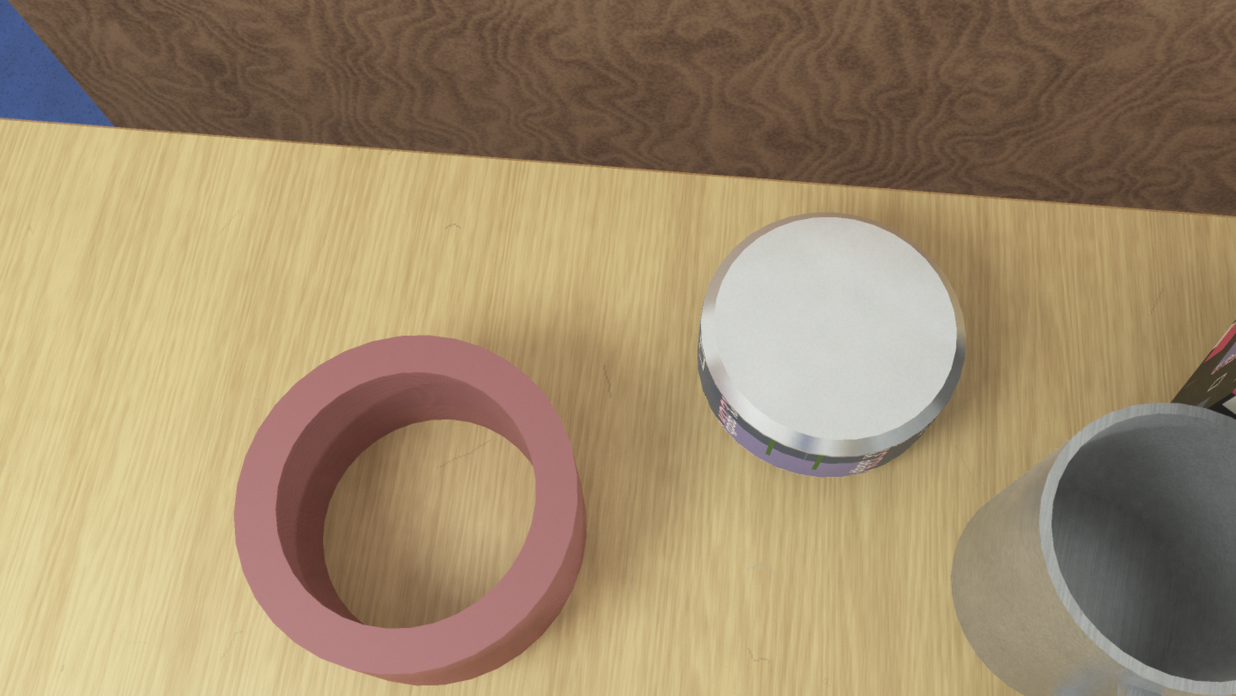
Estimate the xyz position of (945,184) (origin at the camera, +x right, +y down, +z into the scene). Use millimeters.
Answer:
(237, -119, 768)

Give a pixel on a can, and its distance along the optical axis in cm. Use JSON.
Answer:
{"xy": [829, 344], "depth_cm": 33.6}

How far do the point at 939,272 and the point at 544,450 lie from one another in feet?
0.467

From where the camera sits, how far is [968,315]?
0.376 meters

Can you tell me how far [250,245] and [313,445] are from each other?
0.341 feet

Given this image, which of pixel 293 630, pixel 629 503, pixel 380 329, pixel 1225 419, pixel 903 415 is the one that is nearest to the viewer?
pixel 1225 419

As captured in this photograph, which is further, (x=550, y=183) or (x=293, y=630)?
(x=550, y=183)

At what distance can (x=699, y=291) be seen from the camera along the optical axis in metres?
0.382

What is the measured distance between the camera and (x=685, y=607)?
34.2 cm

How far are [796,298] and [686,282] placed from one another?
0.054 m

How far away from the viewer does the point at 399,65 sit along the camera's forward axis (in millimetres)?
704

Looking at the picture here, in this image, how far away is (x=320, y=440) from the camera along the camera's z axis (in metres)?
0.332

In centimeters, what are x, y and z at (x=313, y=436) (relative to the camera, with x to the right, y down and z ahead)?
(-9.3, 2.7, 32.6)

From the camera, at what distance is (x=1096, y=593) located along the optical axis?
33.6cm

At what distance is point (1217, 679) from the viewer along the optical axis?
0.887 ft

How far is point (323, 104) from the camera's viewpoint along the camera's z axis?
75.9cm

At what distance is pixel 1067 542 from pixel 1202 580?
39mm

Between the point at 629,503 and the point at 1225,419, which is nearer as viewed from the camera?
the point at 1225,419
